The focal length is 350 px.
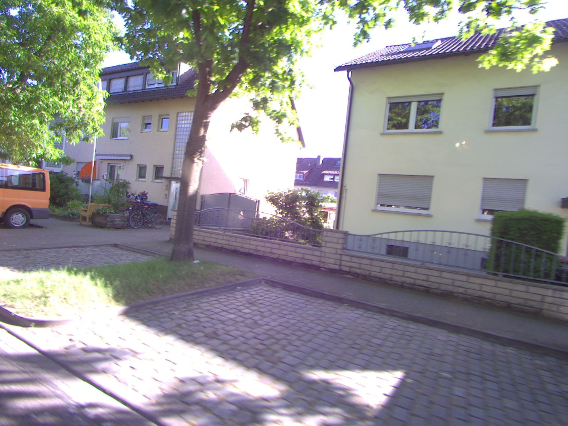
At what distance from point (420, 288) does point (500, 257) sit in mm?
1664

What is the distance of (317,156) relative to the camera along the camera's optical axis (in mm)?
61594

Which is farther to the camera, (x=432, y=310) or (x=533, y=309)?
(x=533, y=309)

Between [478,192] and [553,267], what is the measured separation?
17.3 ft

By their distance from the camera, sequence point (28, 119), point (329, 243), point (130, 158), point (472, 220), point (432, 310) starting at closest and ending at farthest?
point (432, 310) → point (329, 243) → point (472, 220) → point (28, 119) → point (130, 158)

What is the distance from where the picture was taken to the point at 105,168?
21870 mm

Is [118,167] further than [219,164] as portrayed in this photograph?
Yes

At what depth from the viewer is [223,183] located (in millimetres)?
19439

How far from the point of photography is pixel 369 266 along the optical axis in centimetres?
833

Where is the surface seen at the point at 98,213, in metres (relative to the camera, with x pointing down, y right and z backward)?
(0.02, -7.30, -13.55)

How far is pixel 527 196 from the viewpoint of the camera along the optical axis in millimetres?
11054

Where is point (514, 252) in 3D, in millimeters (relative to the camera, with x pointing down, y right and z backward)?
(765, 4592, -7099)

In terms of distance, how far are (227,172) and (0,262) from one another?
13.6 meters

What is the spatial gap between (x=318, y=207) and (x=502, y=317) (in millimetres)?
8944

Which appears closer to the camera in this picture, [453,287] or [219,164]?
[453,287]

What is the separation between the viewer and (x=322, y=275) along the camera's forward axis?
28.0 feet

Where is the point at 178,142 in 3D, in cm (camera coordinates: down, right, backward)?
(-370, -578, -1909)

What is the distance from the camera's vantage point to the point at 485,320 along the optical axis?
19.7 ft

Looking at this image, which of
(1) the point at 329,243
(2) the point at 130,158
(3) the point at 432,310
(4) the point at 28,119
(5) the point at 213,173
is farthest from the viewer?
(2) the point at 130,158

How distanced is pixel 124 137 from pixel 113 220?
9885 mm

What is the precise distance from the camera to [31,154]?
12967 mm

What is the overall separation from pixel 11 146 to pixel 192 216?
9.69 meters

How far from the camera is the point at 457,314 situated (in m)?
6.24
